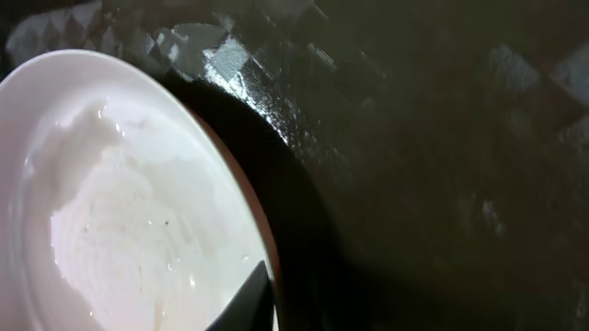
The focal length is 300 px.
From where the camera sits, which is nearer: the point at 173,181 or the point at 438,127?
the point at 438,127

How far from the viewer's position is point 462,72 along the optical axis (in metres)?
0.077

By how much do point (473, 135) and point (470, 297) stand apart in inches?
1.72

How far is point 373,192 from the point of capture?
0.088 meters

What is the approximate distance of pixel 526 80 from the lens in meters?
0.071

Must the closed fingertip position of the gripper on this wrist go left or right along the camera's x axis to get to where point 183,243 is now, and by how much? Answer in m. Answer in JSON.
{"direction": "left", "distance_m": 0.043}

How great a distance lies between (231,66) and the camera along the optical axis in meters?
0.103

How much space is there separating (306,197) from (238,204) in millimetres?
25

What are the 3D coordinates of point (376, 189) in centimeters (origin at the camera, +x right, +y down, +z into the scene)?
(2.5, 0.8, 8.8)

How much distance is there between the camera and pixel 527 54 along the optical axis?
71mm

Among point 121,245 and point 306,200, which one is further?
point 121,245

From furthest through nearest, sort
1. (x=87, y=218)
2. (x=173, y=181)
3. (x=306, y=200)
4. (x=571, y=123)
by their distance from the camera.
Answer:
1. (x=87, y=218)
2. (x=173, y=181)
3. (x=306, y=200)
4. (x=571, y=123)

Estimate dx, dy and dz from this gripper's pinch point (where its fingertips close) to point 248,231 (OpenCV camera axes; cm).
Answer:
(-1.5, -1.2, 0.9)

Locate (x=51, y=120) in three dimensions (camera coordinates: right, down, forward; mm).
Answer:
(-115, -21, 142)

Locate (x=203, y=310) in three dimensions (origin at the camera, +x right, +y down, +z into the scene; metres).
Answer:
(-0.035, 0.058, 0.118)

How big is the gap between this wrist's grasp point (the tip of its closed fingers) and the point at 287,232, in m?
0.013

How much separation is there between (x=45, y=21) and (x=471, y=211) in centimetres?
19.7

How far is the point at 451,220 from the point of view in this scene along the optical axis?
0.081 metres

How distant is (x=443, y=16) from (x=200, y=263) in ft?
0.378

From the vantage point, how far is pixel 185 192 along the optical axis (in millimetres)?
116

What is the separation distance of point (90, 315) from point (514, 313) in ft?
0.584

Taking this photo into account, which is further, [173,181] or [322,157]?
[173,181]

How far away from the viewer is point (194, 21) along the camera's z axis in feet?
0.358

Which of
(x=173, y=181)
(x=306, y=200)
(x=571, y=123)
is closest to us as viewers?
(x=571, y=123)

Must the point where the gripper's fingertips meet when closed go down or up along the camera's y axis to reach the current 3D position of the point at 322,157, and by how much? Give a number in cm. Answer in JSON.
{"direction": "up", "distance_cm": 3.7}

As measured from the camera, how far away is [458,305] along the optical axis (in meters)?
0.082
